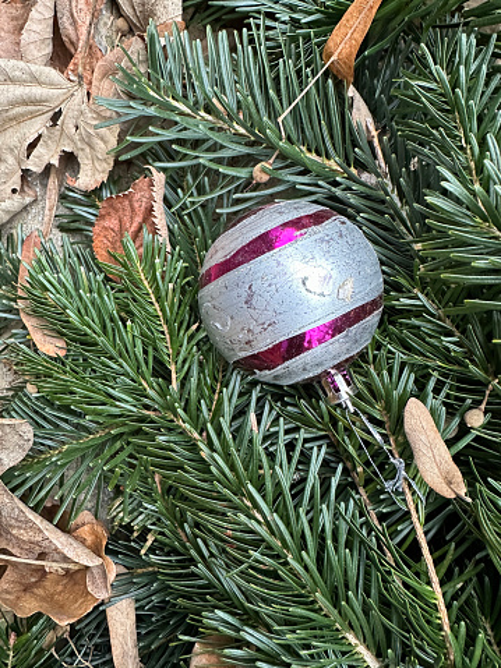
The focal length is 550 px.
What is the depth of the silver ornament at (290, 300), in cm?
17.4
